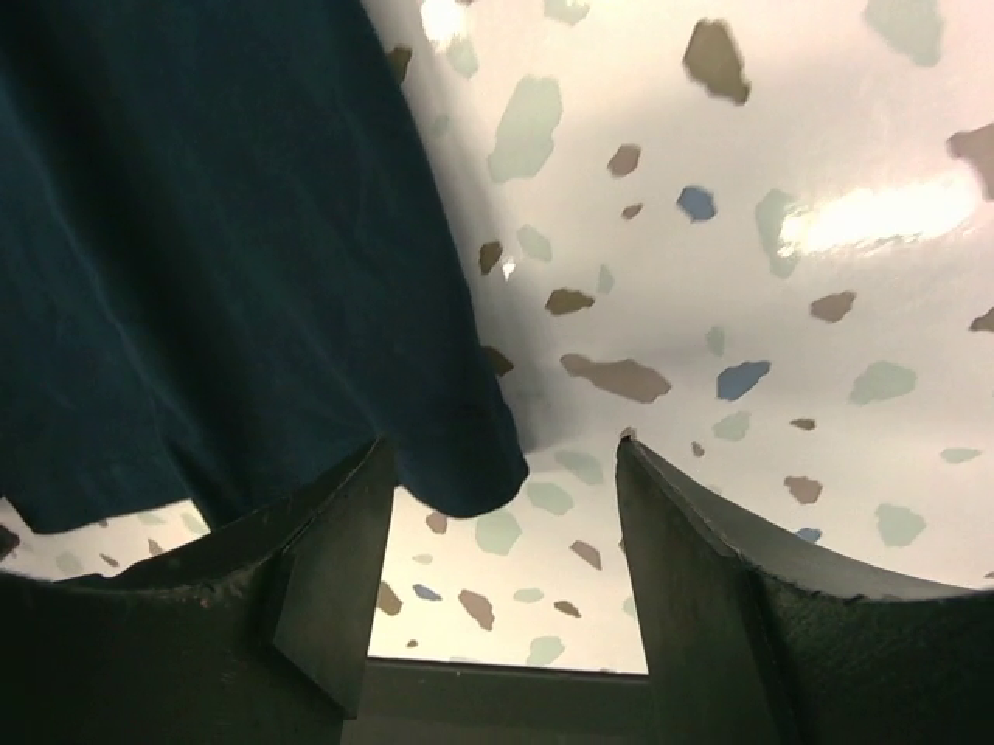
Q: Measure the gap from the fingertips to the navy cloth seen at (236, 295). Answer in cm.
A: ~10.6 cm
